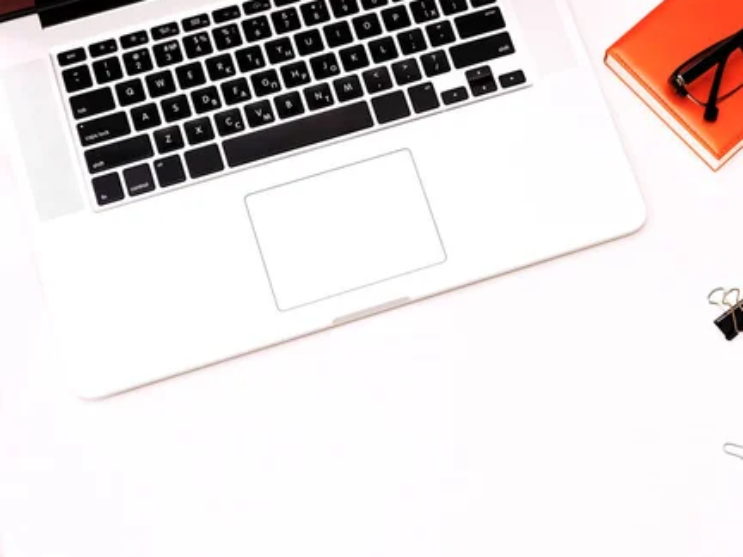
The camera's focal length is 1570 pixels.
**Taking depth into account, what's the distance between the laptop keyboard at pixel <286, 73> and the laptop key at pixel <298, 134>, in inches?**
It's about 1.5 inches.

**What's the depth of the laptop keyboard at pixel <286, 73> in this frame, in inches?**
Estimated at 37.8 inches.

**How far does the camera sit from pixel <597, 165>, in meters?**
Looks like 0.964 meters.

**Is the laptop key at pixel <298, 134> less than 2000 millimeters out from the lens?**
Yep.

